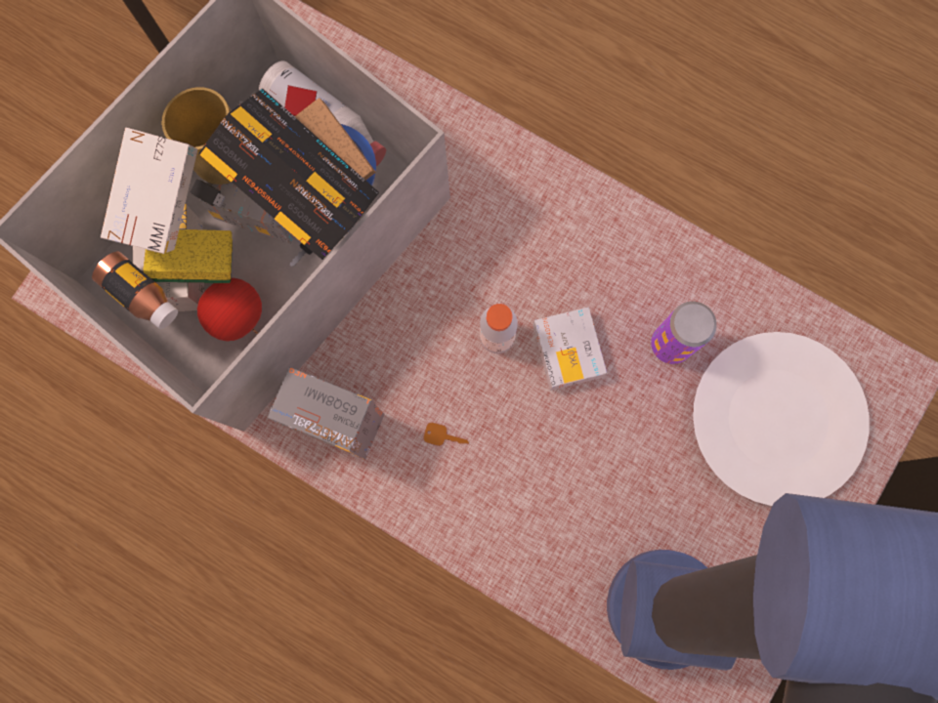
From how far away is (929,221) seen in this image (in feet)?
6.289

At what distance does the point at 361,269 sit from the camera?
1.155 m

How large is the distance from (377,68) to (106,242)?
0.422 m

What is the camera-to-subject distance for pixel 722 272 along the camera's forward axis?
1249mm

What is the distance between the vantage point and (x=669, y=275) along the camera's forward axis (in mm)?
1249

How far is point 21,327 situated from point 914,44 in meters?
1.874

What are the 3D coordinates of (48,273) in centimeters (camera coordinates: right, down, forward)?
(-46.9, -8.7, 108.4)

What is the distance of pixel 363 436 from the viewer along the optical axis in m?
1.125

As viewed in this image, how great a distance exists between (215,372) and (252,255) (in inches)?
6.25

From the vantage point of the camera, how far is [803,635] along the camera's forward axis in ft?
1.685

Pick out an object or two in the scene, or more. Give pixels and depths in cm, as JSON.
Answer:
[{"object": "bottle", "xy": [497, 328], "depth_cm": 111.1}, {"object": "can", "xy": [684, 332], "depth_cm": 110.0}]

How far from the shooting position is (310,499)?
1840mm

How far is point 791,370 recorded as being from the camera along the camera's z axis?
1.221 m

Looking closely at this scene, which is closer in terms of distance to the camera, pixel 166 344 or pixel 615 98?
pixel 166 344

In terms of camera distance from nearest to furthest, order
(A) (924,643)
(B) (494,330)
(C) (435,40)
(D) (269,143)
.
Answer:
(A) (924,643), (D) (269,143), (B) (494,330), (C) (435,40)

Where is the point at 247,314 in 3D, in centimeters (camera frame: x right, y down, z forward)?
(-26.8, -4.4, 117.8)

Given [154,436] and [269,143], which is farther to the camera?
[154,436]

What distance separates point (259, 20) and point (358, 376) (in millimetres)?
452
